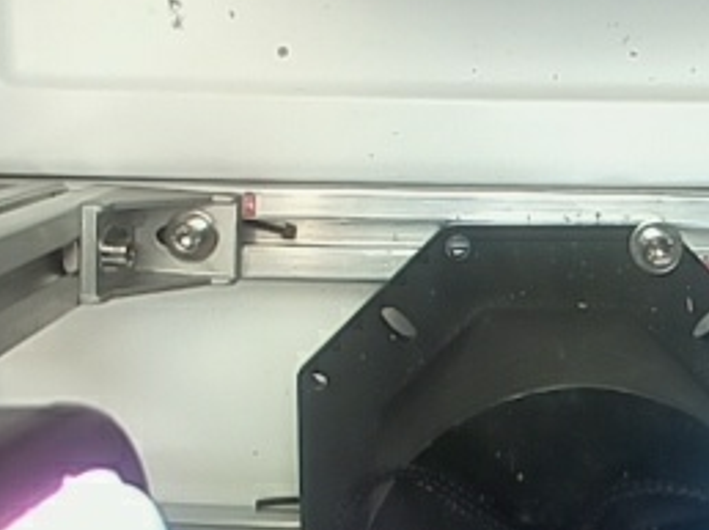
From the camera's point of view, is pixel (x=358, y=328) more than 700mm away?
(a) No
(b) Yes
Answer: a
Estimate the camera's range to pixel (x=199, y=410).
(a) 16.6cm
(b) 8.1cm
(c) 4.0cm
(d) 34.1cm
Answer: d
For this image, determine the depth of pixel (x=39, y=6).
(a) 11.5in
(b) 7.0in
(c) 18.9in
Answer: a
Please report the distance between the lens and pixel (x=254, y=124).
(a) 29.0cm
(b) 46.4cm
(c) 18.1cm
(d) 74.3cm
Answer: a
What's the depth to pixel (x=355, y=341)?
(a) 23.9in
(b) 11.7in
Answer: b
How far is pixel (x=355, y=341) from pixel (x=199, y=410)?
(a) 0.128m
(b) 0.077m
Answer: b
